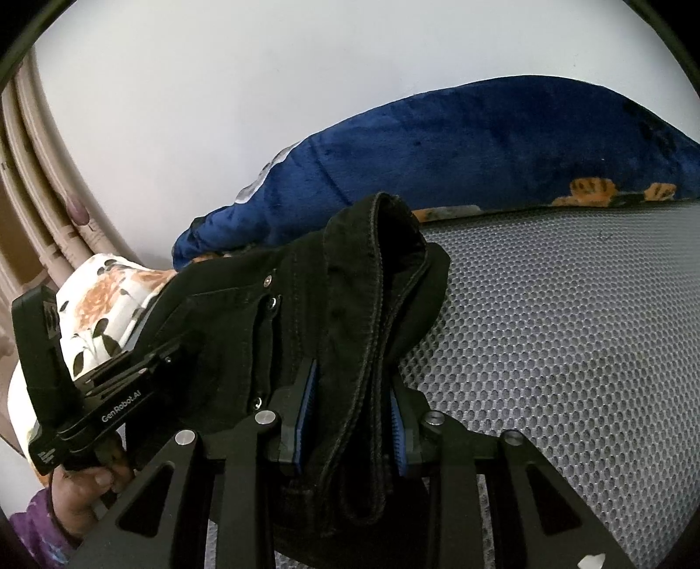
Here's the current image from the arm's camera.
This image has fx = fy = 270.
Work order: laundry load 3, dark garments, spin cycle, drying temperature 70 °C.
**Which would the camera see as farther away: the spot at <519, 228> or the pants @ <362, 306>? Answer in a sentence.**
That would be the spot at <519, 228>.

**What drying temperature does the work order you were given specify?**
The work order specifies a drying temperature of 70 °C.

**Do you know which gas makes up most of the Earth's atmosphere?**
Nitrogen makes up most of the Earth's atmosphere.

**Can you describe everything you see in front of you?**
A black garment with stitched seams and metal studs is bunched up between the jaws of a gripper, on a grey surface with a honeycomb-like texture. Behind it are a plush dark blue item with some orange patterning and a white cloth with a floral print, against a pale wall. At the left, a hand below a purple sleeve holds a second black device.

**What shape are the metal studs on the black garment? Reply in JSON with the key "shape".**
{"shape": "round"}

